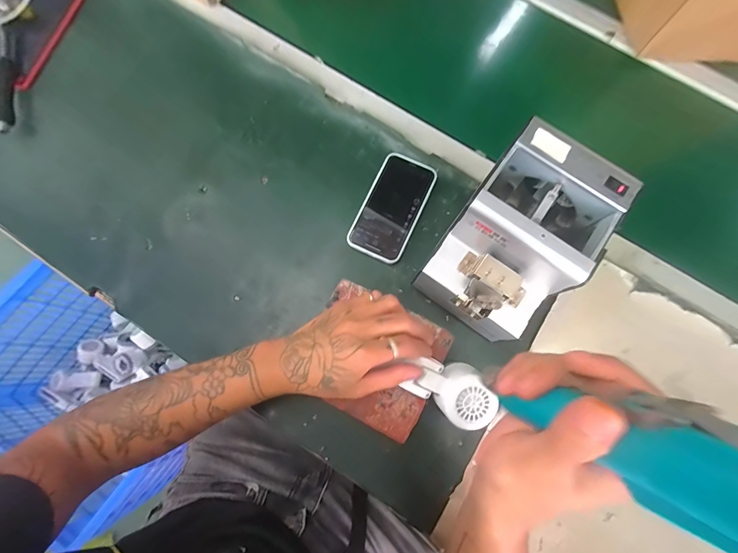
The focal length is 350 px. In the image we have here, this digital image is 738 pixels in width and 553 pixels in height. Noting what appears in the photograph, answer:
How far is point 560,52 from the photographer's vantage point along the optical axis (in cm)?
59.5

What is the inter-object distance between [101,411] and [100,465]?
0.048 metres

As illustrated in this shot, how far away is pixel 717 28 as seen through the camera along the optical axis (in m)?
0.523

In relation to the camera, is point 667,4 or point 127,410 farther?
point 667,4

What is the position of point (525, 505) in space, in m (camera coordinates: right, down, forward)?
(0.094, 0.138, 0.211)

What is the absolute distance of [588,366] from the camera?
194 mm

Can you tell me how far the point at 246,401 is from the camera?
344 millimetres

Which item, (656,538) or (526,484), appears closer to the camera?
(526,484)

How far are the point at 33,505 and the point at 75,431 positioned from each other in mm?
62

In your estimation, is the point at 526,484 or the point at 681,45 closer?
the point at 526,484

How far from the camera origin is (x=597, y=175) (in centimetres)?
33.0

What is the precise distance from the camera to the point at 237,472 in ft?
1.633

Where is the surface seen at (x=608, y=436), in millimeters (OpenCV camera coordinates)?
(112, 75, 164)

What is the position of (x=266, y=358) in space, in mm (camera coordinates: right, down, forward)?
(-102, 82, 348)

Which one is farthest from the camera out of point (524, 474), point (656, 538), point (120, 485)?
point (120, 485)

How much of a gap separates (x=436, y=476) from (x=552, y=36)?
0.696m

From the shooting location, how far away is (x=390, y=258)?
1.485 feet

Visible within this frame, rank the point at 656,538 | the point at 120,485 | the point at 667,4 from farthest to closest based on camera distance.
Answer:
the point at 120,485
the point at 667,4
the point at 656,538

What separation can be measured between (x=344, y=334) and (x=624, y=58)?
2.114 ft

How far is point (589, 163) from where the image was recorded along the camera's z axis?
0.331 m

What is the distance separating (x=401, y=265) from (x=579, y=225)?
0.667 ft

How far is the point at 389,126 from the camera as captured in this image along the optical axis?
0.498 meters

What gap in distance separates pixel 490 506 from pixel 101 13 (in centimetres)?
78.6
